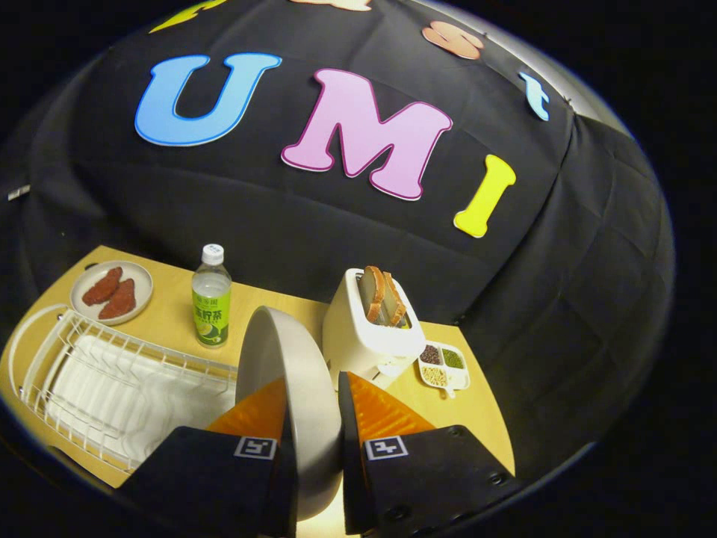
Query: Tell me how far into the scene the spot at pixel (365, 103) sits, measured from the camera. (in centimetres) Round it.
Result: 40 cm
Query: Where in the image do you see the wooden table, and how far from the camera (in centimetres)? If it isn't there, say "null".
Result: (169, 314), 34 cm
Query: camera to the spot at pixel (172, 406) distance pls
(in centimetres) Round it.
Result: 21 cm
